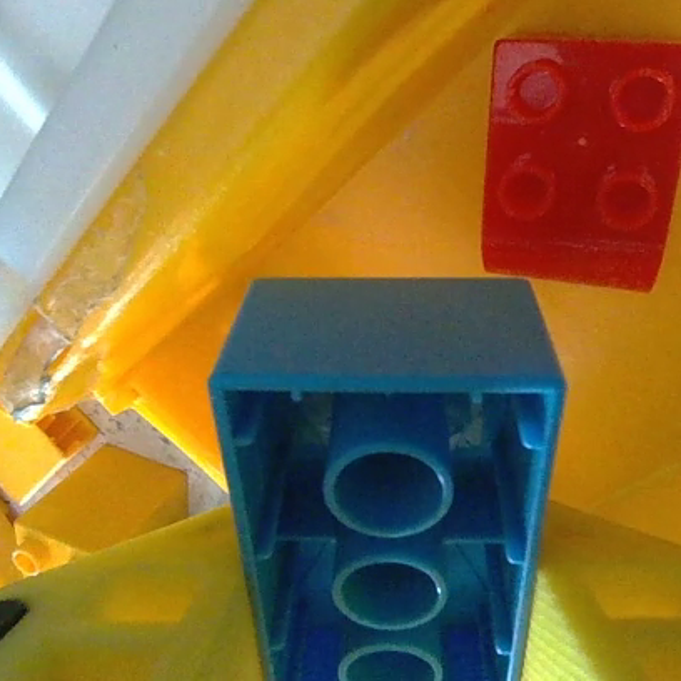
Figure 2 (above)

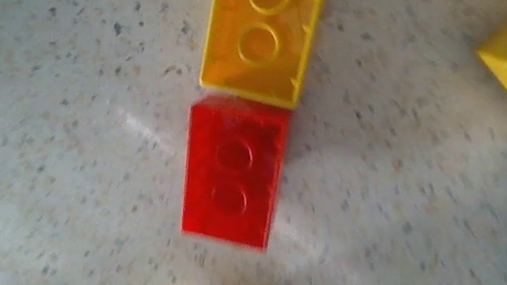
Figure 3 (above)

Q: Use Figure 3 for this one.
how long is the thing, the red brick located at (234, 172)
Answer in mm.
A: about 50 mm
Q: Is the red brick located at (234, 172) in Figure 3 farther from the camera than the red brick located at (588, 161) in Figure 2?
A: yes
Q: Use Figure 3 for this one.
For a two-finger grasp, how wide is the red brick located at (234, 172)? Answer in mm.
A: about 31 mm
